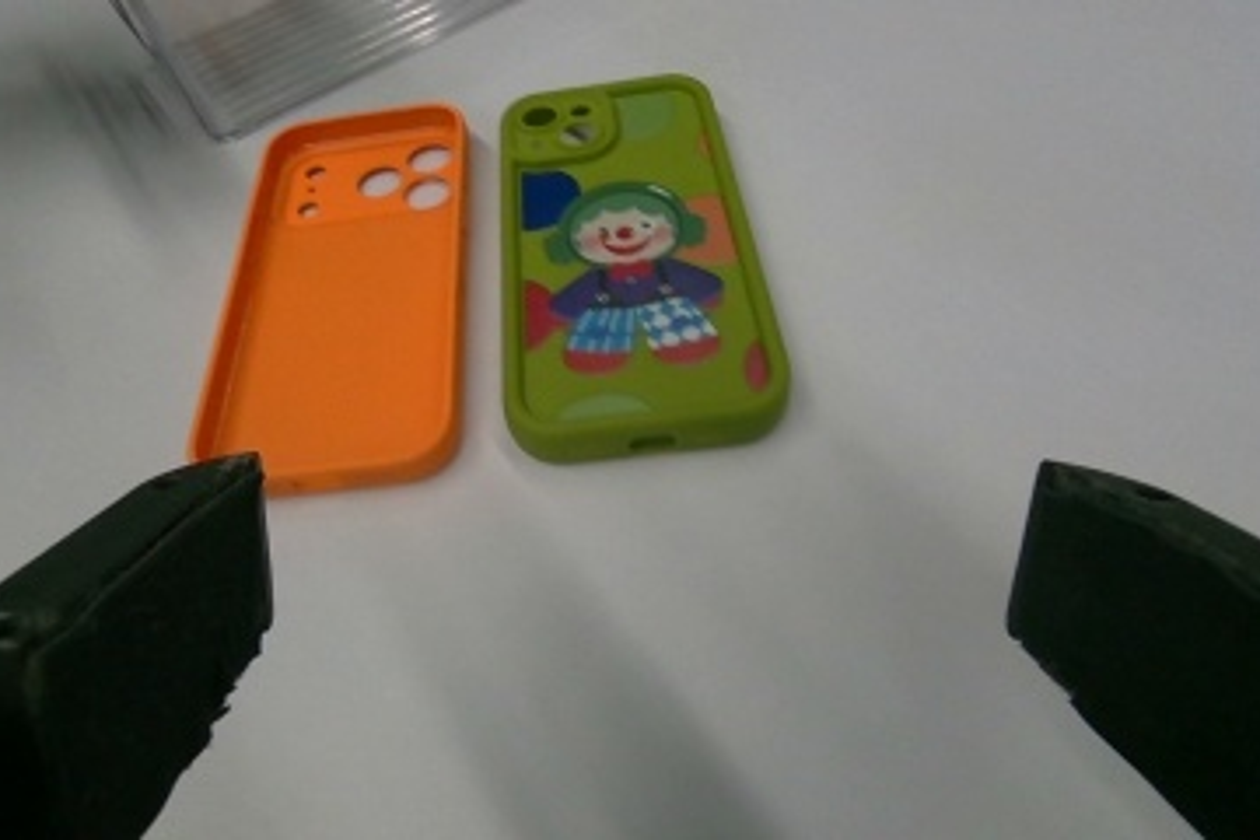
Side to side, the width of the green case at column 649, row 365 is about 7.2 centimetres.
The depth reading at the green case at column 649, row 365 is 20.3 centimetres.
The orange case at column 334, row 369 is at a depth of 23.0 centimetres.
